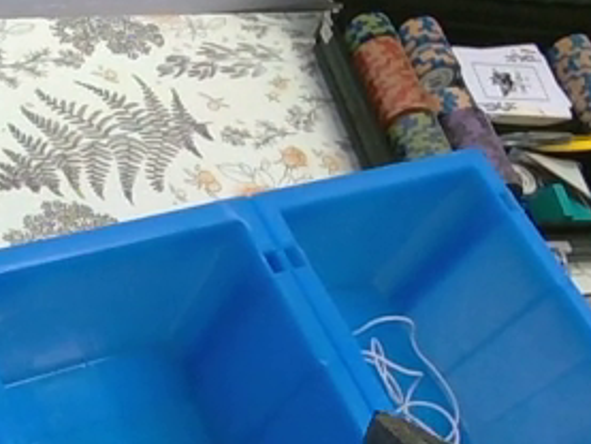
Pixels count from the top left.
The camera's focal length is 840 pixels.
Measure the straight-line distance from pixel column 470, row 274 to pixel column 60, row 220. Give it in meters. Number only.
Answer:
0.232
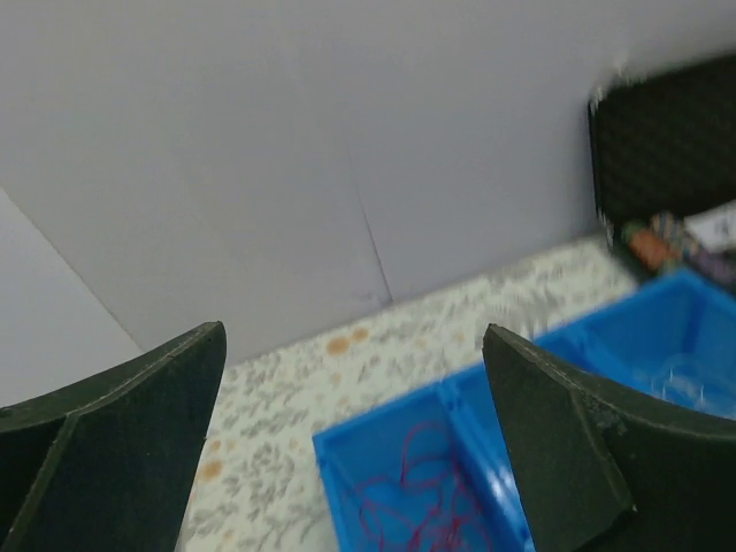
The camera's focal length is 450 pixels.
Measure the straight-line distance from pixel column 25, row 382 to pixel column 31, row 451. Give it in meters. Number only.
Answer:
0.519
